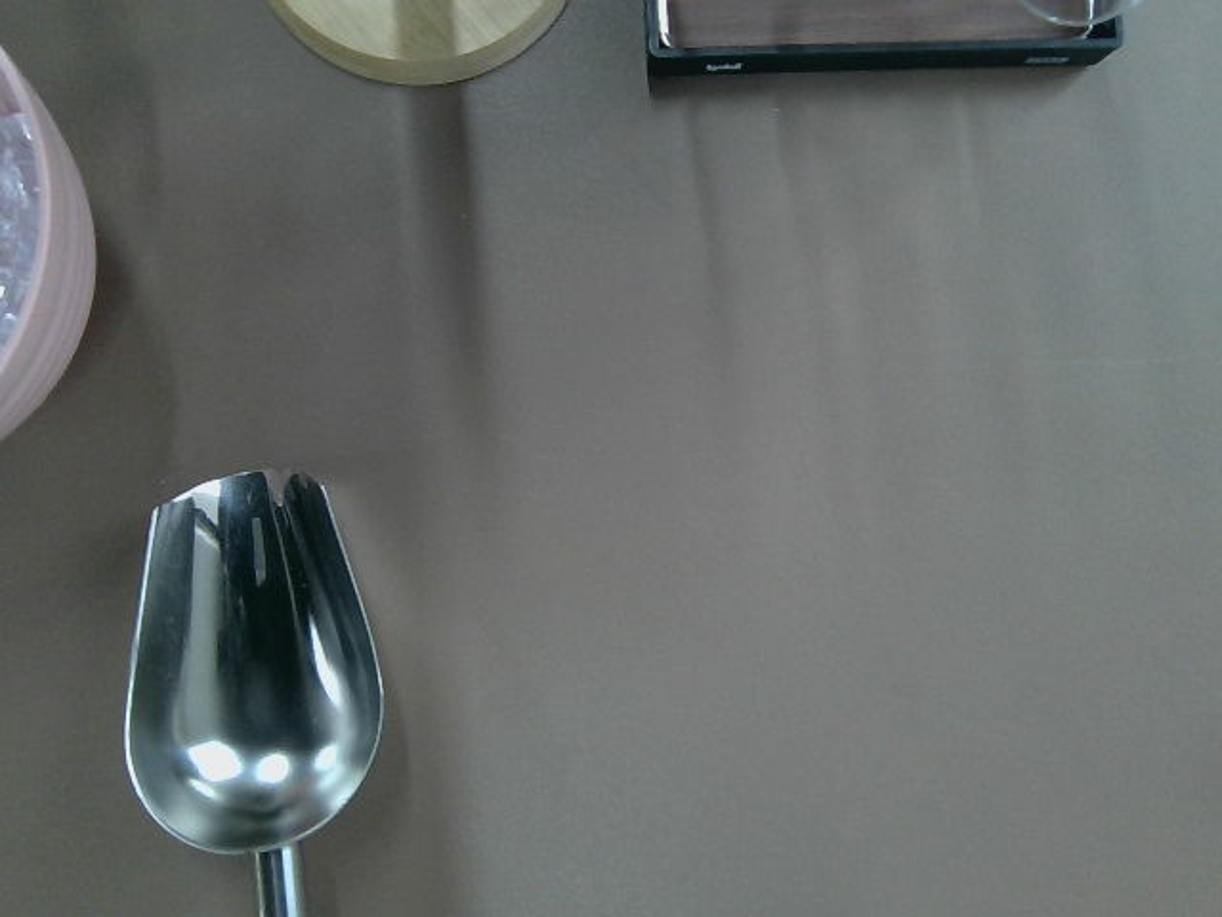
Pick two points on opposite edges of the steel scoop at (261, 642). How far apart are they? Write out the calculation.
Real size ~ 14.2 cm
Edge pixels: (239, 851), (279, 479)
Size in the image = sqrt((279 - 239)**2 + (851 - 479)**2) = 374 px
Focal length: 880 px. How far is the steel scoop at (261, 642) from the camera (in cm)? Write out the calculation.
Distance from the camera = focal length * real size / size in the image = 880 * 14.2 / 374 = 33.4 cm
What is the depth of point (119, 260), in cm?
38.0
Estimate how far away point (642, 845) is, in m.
0.375
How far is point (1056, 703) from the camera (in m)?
0.388
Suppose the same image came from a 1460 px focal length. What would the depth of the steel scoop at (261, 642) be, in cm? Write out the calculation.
Distance from the camera = focal length * real size / size in the image = 1460 * 14.2 / 374 = 55.4 cm
